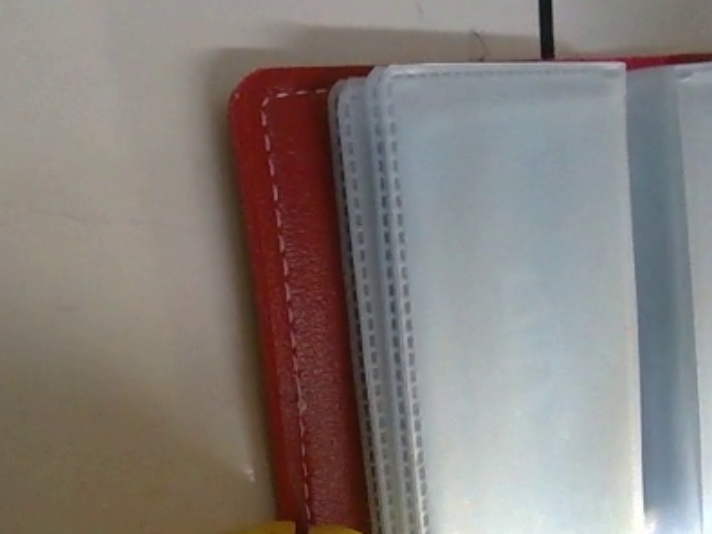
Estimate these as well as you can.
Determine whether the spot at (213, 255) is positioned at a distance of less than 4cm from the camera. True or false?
False

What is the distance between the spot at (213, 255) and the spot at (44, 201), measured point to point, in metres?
Close to 0.021m.

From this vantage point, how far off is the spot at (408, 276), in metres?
Roughly 0.089m from the viewpoint.

